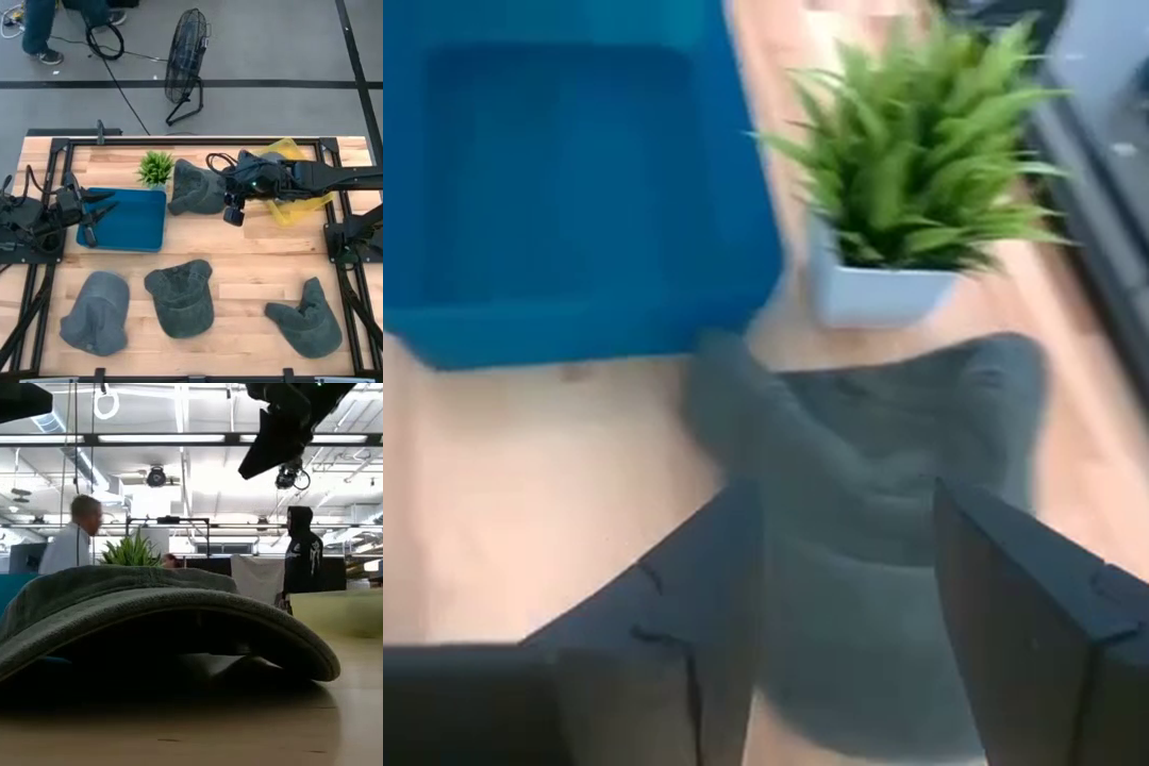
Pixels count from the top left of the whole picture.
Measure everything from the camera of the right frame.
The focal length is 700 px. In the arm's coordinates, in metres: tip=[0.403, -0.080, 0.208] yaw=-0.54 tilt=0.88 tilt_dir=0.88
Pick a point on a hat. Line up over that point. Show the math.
Hat: at (860, 460)
Where the gripper would land: (732, 670)
Error right in the picture ≈ 0.045 m
Error up in the picture ≈ 0.077 m
Picture right, in the arm's axes = (cos(yaw), sin(yaw)) = (cos(-0.54), sin(-0.54)) = (0.858, -0.514)
Picture up, in the arm's axes = (-sin(yaw), cos(yaw)) = (0.514, 0.858)
Move = error right · picture right + error up · picture up = 0.045 · (0.858, -0.514) + 0.077 · (0.514, 0.858) = (0.078, 0.043) m
Target = tip + move = (0.403, -0.080) + (0.078, 0.043) = (0.481, -0.037) m
Distance to move = √(0.078² + 0.043²) = 0.089 m
Lined up to begin with (within 0.02 m)? 0.089 ≥ 0.02, so no
